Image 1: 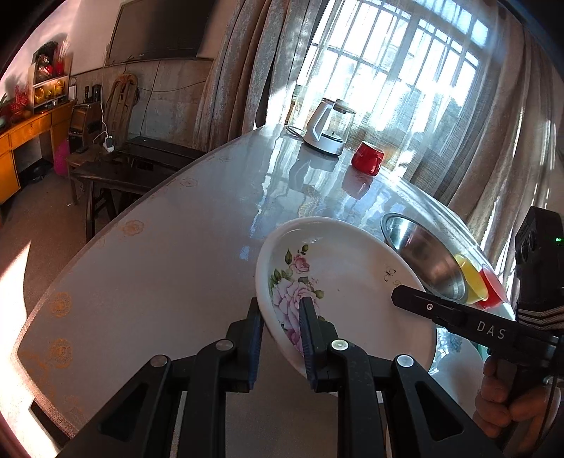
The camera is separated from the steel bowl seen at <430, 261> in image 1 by 29.7 cm.
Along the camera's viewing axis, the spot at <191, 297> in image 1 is 17.0 cm out.
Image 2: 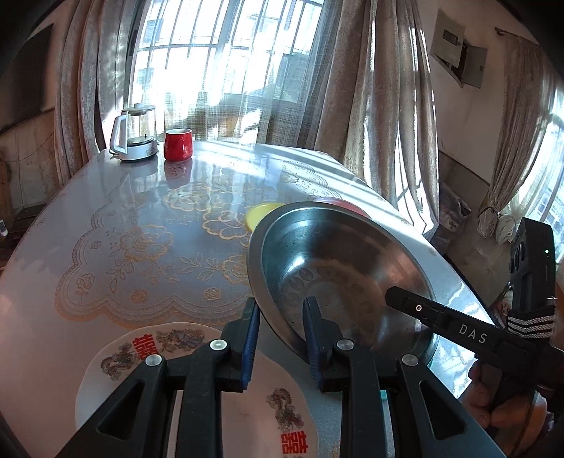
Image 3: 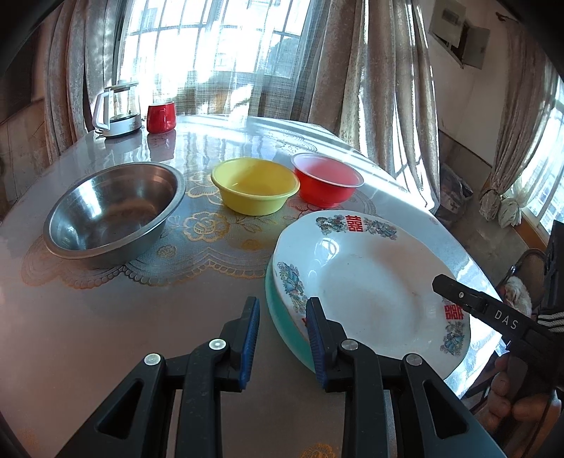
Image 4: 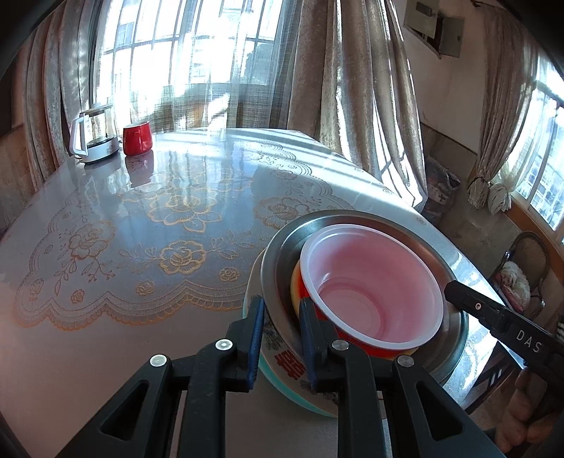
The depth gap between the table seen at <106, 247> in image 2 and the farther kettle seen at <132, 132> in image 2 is 24.2 cm.
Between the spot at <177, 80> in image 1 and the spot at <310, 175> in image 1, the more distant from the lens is the spot at <177, 80> in image 1.
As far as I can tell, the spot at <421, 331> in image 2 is 14.8 cm from the camera.
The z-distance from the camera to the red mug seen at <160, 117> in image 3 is 44.1 cm.
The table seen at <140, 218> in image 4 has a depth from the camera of 27.2 cm.
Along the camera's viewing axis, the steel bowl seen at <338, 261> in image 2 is 21.0 cm out.
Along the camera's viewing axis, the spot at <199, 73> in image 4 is 72.6 cm out.
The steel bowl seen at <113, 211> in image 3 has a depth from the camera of 22.1 cm.
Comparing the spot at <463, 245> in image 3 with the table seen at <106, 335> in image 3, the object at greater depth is the spot at <463, 245> in image 3.
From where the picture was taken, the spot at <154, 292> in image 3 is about 16.9 cm away.
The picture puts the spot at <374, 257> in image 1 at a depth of 18.8 cm.
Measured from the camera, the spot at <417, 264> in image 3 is 20.9 cm away.
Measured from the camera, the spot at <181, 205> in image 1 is 25.1 cm away.
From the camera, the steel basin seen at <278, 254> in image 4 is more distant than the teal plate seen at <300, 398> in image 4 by 5.2 cm.
